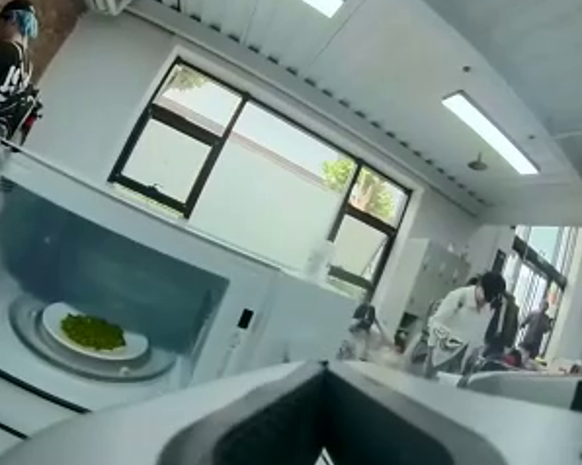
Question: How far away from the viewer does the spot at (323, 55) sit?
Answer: It's 2.35 m away.

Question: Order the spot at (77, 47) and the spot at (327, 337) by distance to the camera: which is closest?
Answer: The spot at (327, 337) is closest.

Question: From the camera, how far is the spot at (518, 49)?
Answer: It's about 1.37 m away.

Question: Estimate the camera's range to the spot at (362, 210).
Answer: 3.40 m or so.

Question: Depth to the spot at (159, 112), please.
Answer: 2.69 m.

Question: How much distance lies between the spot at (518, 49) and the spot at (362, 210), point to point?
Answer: 2.30 m

